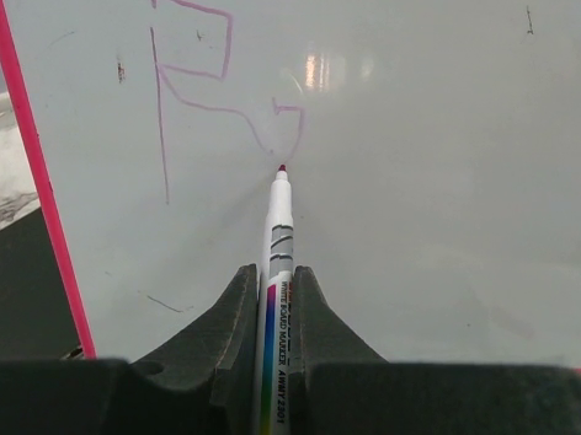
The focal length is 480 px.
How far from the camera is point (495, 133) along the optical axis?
0.655 feet

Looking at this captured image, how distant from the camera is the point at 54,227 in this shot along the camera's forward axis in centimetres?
20.4

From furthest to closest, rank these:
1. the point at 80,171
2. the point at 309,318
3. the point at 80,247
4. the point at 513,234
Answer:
the point at 513,234
the point at 80,247
the point at 80,171
the point at 309,318

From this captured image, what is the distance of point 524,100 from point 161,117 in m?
0.14

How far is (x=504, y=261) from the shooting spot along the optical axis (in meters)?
0.25

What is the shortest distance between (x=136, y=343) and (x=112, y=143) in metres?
0.12

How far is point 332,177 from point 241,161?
3.9 cm

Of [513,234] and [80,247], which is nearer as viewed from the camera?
[80,247]

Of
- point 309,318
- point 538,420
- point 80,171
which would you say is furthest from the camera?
point 80,171

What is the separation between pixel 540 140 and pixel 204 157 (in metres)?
0.14

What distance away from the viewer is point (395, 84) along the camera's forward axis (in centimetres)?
18.1

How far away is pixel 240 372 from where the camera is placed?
0.07 meters

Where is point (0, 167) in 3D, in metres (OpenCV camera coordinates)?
(-0.226, -0.039, 0.377)

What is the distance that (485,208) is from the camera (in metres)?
0.23

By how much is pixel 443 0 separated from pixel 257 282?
0.378ft

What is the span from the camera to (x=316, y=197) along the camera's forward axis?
0.21 m

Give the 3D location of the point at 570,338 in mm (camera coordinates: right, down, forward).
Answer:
(182, 79, 307)

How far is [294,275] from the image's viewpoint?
0.441 ft

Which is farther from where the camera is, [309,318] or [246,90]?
[246,90]

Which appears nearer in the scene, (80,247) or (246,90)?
(246,90)

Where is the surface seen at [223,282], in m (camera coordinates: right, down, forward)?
(-0.033, 0.032, 0.237)

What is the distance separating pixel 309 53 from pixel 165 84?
52 mm

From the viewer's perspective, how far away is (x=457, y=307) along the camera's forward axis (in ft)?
0.90
